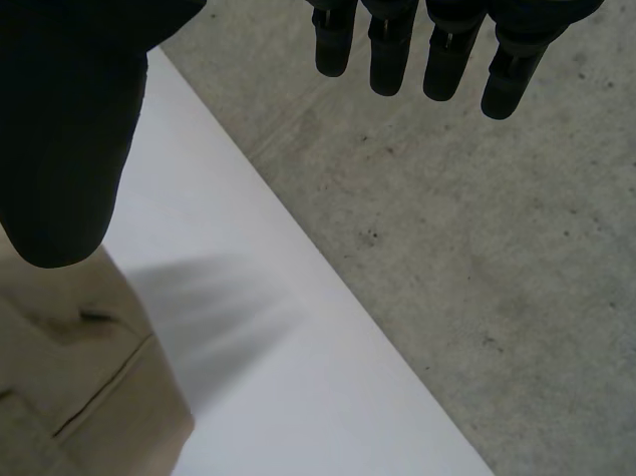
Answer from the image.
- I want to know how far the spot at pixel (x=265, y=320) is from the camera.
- around 0.337 m
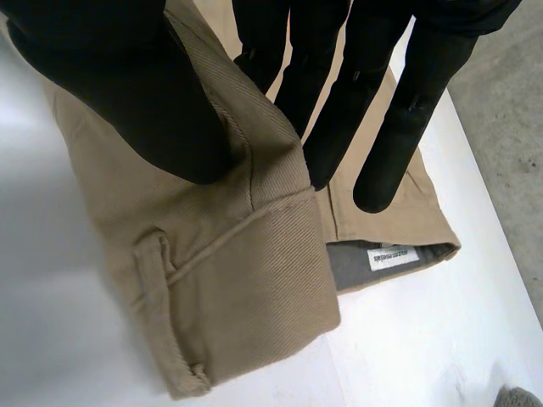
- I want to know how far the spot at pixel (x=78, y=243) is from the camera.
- around 0.154 m
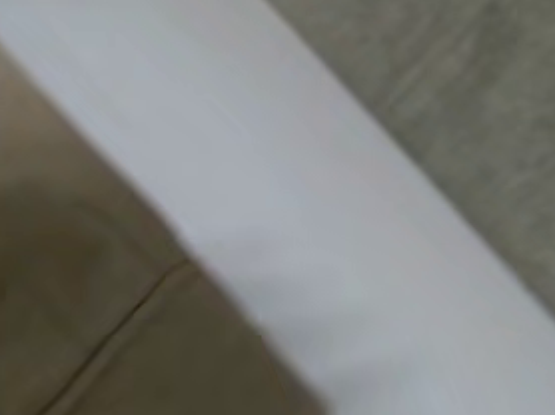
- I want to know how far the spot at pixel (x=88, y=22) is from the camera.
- around 0.412 m
